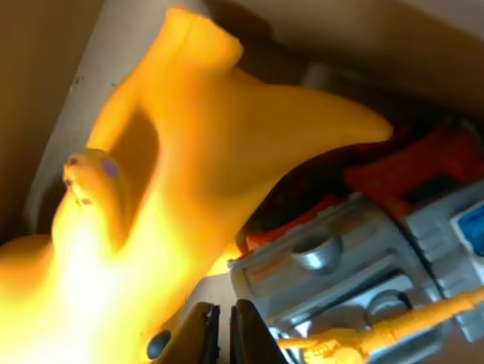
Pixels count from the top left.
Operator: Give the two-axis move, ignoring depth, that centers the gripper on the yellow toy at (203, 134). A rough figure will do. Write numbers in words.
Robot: left by zero centimetres / up by three centimetres
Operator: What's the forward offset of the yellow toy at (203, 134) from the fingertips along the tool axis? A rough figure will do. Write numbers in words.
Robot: four centimetres
